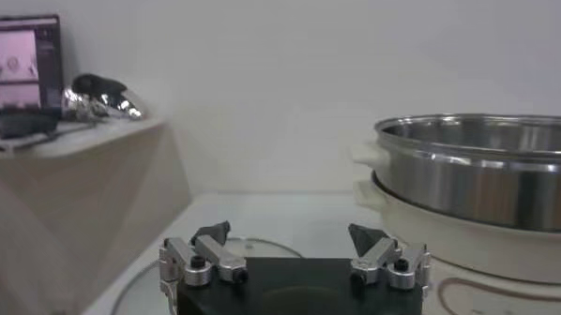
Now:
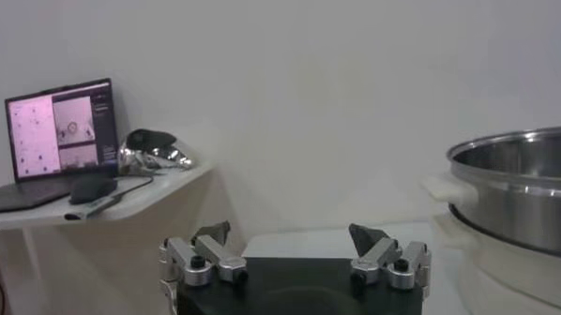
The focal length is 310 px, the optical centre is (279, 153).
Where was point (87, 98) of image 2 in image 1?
[31, 34]
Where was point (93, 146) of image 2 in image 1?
[36, 86]
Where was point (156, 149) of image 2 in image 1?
[104, 96]
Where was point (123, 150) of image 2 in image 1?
[68, 93]
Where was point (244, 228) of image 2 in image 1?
[191, 184]
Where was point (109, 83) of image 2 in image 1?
[57, 21]
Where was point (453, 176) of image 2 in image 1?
[376, 144]
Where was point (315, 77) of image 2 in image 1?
[274, 42]
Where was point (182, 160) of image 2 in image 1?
[132, 111]
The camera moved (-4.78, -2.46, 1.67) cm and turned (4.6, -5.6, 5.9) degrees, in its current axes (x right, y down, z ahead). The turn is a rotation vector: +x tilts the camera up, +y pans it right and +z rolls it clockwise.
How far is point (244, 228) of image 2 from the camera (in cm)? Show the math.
Match in image 1: (191, 184)
Lens distortion: small
With the camera's turn undone = (191, 184) rotated by (-4.6, 5.6, -5.9) degrees = (227, 216)
Parallax in x = 227 - 244 = -17 px
Pixels from centre = 227 - 279 = -52 px
Depth = (focal length × move right - pixels from centre × move ahead) / parallax = (310 × (-4.78) - (-52) × 1.67) / (-17) = (-1481.8 - (-86.84)) / (-17) = -1394.96 / (-17) = 82.1 cm
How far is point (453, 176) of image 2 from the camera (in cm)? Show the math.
Match in image 1: (376, 144)
Lens distortion: small
With the camera's turn undone = (376, 144) rotated by (-4.6, 5.6, -5.9) degrees = (410, 157)
Parallax in x = 410 - 453 = -43 px
Pixels from centre = 410 - 279 = 131 px
Depth = (focal length × move right - pixels from centre × move ahead) / parallax = (310 × (-4.78) - 131 × 1.67) / (-43) = (-1481.8 - 218.77) / (-43) = -1700.57 / (-43) = 39.5 cm
